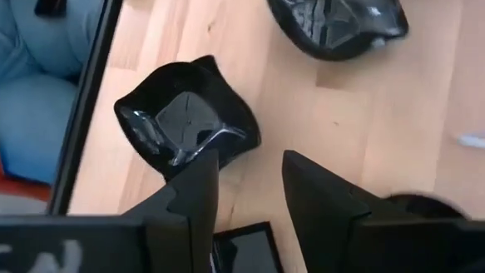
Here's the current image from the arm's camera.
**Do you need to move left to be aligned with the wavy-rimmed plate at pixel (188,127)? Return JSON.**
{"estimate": true}

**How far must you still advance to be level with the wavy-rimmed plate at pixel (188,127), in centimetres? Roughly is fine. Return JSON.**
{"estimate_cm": 10}

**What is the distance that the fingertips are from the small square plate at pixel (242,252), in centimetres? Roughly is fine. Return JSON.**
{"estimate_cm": 15}

